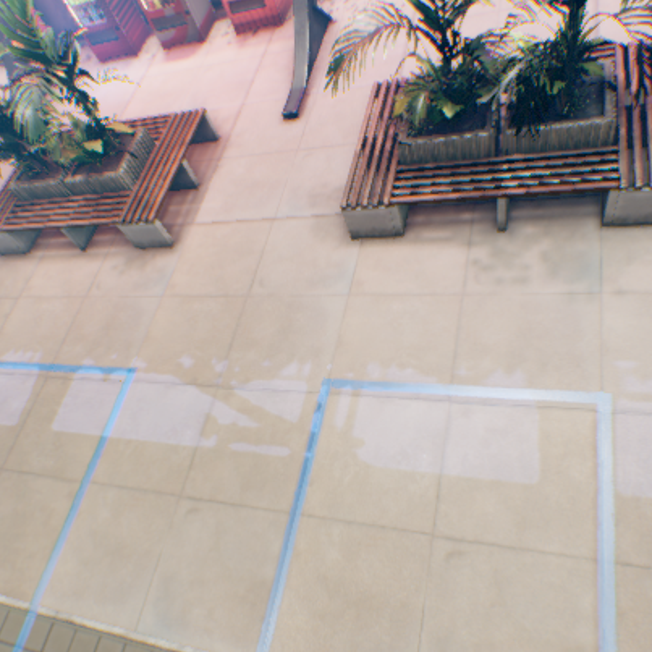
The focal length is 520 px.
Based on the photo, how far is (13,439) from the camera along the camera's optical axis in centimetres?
730

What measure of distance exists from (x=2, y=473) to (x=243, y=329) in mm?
3929

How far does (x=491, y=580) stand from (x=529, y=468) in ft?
3.85

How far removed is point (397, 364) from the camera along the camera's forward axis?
6208 millimetres

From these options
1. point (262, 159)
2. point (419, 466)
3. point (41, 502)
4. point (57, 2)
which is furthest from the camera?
point (57, 2)

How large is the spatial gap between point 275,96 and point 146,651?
9.36m

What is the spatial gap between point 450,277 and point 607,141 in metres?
2.32

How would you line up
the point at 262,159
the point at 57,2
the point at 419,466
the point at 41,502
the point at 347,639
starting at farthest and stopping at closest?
the point at 57,2
the point at 262,159
the point at 41,502
the point at 419,466
the point at 347,639

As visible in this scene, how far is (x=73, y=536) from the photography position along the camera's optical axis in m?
6.09

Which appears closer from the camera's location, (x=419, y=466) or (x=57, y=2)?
(x=419, y=466)

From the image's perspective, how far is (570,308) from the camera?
5998 mm

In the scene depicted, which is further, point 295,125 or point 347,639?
point 295,125

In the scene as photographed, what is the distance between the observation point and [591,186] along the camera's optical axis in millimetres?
6129

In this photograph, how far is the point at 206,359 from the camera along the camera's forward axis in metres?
7.12

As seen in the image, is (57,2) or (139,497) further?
(57,2)

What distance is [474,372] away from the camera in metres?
5.86

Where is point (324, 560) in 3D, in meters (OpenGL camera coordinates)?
(-0.01, -2.45, -5.08)

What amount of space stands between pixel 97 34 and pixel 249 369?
407 inches

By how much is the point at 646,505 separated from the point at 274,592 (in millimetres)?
3677

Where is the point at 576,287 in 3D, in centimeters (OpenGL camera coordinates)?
(291, 40, -613)

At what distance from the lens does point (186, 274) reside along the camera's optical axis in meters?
8.24

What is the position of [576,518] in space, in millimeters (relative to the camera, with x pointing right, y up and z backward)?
(2363, -1830, -4672)

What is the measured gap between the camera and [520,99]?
582 centimetres
